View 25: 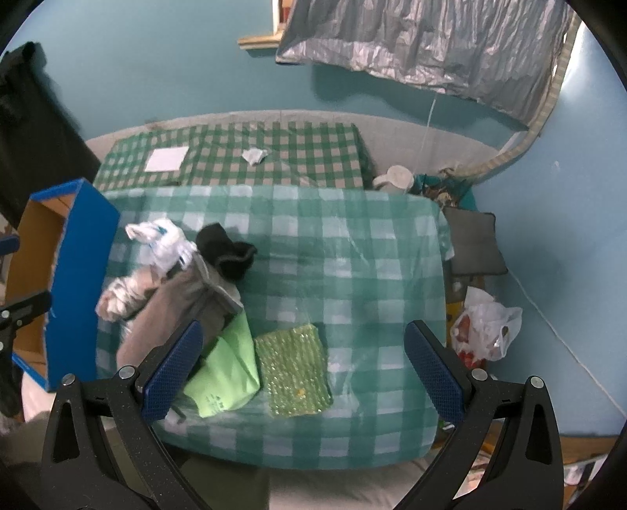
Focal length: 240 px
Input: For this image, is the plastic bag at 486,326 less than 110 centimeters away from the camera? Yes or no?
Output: yes
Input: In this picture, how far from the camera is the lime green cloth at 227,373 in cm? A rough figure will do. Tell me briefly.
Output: It's 24 centimeters away.
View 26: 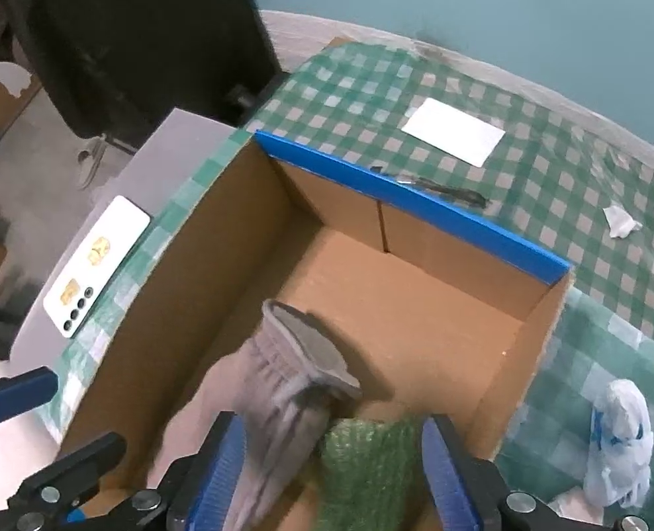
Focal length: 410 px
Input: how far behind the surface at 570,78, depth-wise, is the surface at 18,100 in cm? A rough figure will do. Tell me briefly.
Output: The surface at 18,100 is farther by 133 centimeters.
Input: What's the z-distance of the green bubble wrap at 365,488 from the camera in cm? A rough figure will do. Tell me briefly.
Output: That's 25 centimeters.
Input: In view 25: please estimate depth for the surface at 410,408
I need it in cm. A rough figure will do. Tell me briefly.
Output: Roughly 25 centimeters.
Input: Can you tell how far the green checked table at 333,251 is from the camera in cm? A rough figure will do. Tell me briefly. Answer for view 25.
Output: It's about 32 centimeters away.
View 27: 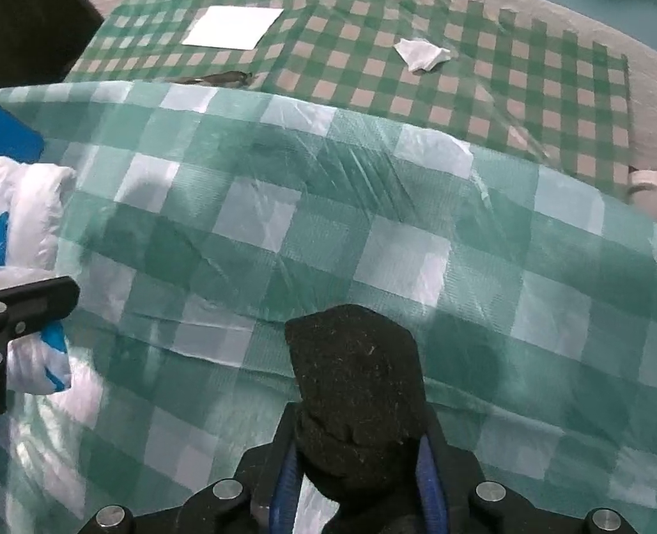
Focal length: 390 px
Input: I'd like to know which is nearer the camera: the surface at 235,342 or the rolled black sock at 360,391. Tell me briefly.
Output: Closer: the rolled black sock at 360,391
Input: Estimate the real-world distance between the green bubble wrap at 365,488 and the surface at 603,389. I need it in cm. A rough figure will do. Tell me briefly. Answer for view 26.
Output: Estimated: 20 centimeters.
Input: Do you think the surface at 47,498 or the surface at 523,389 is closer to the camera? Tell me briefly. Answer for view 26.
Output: The surface at 47,498 is nearer the lens.
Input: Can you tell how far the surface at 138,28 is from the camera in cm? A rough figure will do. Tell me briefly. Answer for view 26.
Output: The depth is 76 centimeters.
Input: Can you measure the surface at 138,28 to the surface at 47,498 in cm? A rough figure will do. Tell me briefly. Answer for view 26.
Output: Just about 99 centimeters.
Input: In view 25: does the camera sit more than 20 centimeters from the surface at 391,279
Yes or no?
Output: yes
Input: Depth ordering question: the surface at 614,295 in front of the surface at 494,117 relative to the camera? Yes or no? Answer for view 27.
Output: yes
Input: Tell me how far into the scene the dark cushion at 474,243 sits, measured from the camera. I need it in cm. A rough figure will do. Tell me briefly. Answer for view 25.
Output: Its depth is about 80 centimeters.
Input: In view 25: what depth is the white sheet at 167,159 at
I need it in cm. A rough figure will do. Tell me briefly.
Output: Somewhere near 79 centimeters.
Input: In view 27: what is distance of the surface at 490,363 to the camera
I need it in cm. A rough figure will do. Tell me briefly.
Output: About 15 centimeters from the camera.
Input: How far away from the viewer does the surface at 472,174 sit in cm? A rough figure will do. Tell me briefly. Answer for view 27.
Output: It's about 16 centimeters away.
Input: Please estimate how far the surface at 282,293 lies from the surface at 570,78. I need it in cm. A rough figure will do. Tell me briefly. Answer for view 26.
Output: I get 74 centimeters.
